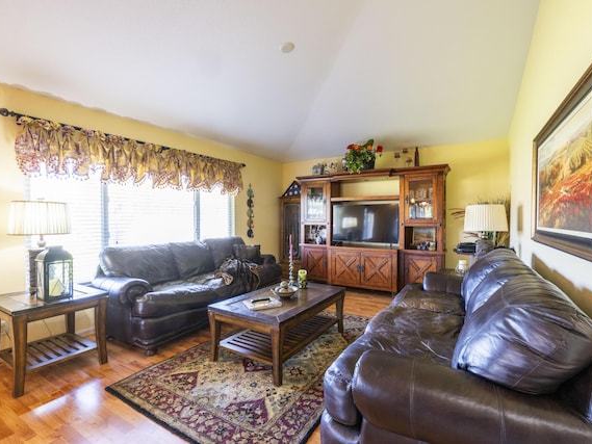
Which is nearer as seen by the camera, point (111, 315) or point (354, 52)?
point (111, 315)

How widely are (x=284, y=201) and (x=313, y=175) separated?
996 millimetres

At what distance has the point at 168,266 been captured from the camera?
362cm

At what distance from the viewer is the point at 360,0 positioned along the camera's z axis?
114 inches

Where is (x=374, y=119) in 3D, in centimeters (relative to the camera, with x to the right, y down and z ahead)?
(117, -154, 436)

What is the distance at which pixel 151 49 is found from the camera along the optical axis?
2800 mm

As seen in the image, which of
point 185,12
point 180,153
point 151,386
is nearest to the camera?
point 151,386

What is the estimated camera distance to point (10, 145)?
2.70 m

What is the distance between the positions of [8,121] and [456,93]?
474 centimetres

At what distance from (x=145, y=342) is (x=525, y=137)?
13.4 ft

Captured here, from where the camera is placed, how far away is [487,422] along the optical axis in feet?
3.07

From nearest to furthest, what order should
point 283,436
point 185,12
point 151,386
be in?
point 283,436 < point 151,386 < point 185,12

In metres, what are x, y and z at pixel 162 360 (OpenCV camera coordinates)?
(-1.14, 1.18, 2.57)

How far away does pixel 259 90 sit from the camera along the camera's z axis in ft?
12.4

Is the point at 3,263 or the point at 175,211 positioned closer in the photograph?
the point at 3,263

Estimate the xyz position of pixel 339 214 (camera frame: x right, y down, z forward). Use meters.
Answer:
(0.76, -0.13, 5.03)

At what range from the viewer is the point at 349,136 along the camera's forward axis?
4834 millimetres

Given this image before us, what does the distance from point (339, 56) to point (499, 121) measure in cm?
235

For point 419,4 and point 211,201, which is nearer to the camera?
point 419,4

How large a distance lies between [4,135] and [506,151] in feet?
19.0

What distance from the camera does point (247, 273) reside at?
12.2 feet

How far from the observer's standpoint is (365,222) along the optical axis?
4.83 m

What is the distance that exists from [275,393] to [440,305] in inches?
57.6
